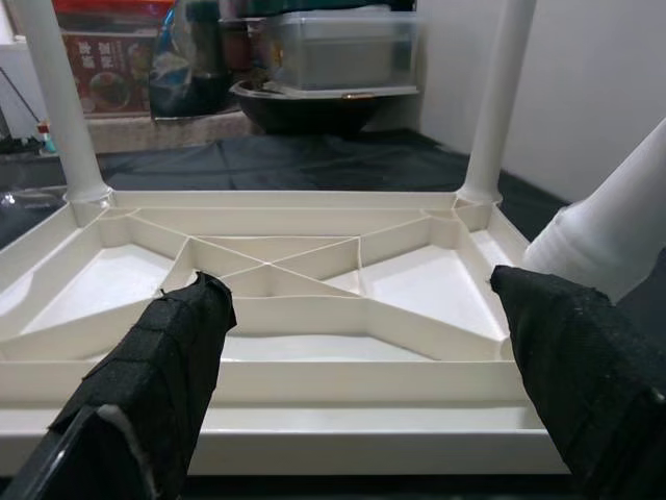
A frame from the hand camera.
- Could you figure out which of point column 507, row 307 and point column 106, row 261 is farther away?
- Point column 106, row 261.
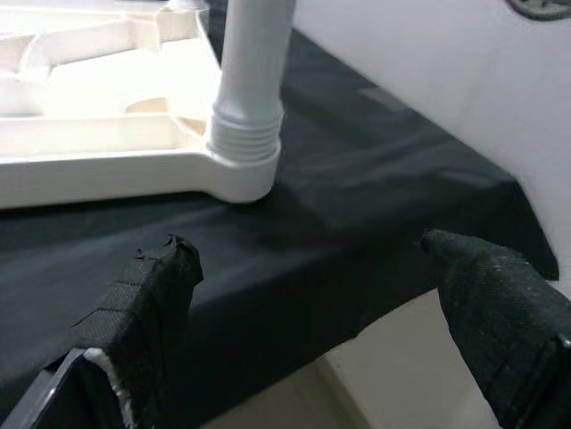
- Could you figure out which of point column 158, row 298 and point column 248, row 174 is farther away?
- Point column 248, row 174.
